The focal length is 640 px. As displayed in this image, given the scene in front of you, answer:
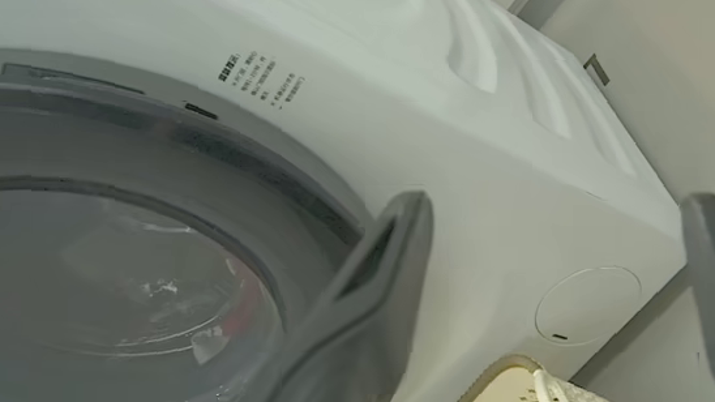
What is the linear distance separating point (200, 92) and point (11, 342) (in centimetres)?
32.5

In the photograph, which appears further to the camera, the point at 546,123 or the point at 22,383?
the point at 22,383

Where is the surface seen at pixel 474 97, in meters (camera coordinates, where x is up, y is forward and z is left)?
(0.084, 0.512, -0.091)

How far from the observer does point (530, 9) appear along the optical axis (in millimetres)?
1049

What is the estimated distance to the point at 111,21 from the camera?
411mm

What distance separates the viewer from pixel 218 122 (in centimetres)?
42.4

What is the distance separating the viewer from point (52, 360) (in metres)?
0.651

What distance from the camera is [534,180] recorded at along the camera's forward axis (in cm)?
48.8

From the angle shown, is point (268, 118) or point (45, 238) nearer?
point (268, 118)

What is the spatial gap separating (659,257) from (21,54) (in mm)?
489

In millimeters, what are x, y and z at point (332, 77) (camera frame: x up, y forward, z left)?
(80, 433, 15)

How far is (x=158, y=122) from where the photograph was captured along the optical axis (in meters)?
0.408

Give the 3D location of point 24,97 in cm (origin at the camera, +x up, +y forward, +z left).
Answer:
(5.6, 40.1, 17.3)

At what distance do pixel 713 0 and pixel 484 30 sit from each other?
30.2 centimetres

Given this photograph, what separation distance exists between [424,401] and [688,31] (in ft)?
1.749

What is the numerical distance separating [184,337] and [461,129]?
36.8cm

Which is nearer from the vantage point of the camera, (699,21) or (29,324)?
(29,324)

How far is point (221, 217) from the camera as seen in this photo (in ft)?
1.544

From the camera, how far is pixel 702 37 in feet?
2.290

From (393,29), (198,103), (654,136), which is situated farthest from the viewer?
(654,136)

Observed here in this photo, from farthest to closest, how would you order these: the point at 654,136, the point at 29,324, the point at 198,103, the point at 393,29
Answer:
the point at 654,136, the point at 29,324, the point at 393,29, the point at 198,103

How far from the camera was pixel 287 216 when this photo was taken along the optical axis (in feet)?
1.492
